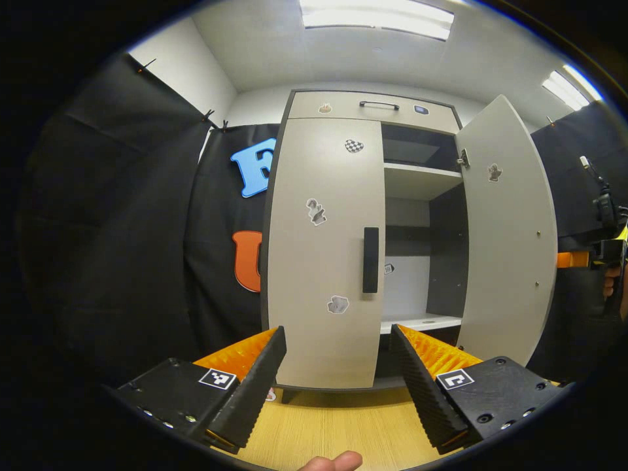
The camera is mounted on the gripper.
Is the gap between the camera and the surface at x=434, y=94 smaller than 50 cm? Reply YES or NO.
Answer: NO
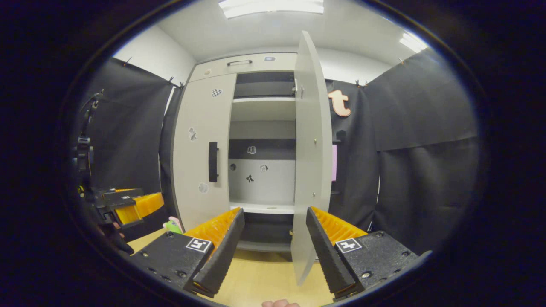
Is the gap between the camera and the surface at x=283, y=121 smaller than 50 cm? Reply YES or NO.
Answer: NO
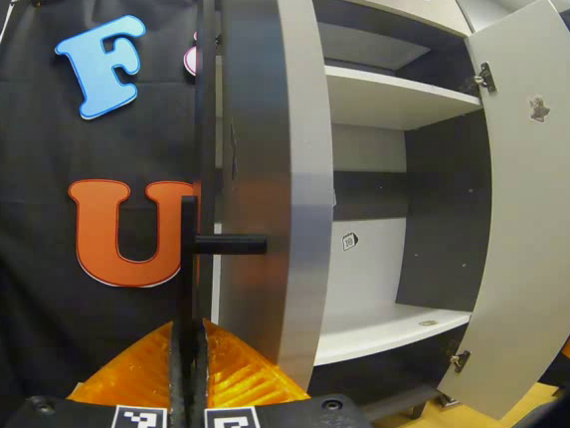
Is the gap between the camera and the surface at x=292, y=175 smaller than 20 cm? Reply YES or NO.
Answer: YES
